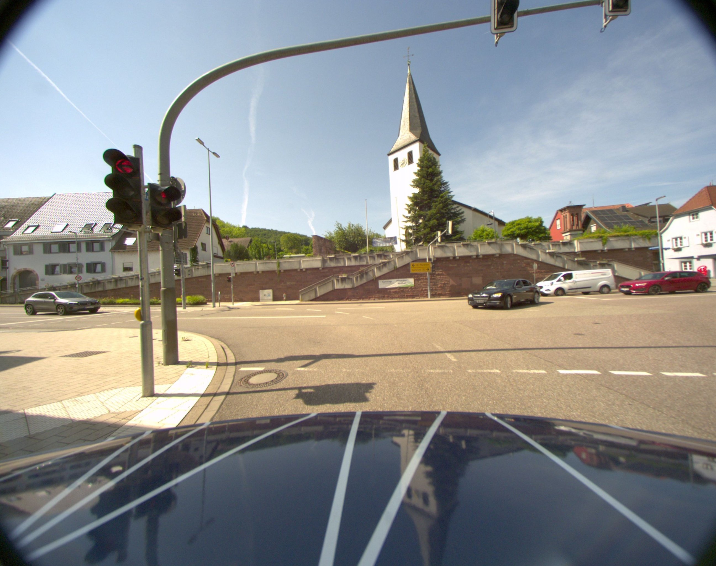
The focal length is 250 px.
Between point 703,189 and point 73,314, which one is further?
point 703,189

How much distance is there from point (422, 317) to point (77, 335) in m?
13.7

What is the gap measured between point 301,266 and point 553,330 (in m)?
24.3

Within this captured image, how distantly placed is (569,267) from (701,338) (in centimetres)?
2101

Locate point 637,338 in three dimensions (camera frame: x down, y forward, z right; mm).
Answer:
(1361, 6475, 7174)

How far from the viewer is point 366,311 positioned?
48.5ft

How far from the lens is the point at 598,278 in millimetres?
19593

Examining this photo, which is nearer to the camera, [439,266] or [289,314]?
[289,314]

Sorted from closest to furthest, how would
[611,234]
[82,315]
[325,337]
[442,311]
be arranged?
1. [325,337]
2. [442,311]
3. [82,315]
4. [611,234]

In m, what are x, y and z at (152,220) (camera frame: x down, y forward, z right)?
(-0.82, 3.14, -2.59)

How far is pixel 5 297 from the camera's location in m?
29.3

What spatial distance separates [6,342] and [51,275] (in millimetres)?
37845

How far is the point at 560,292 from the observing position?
65.2ft

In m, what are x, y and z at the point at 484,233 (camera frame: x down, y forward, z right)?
(-7.67, 36.78, 18.25)

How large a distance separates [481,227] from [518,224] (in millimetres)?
8372

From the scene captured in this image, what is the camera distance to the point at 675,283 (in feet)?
50.6

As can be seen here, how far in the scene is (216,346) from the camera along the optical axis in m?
7.34

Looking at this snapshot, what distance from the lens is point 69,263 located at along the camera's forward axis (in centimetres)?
3326

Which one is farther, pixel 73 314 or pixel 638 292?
pixel 73 314

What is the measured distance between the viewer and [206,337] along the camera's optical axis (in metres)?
8.74

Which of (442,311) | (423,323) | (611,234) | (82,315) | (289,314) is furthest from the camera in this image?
(611,234)

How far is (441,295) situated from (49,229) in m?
52.2

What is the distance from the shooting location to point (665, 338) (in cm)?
650
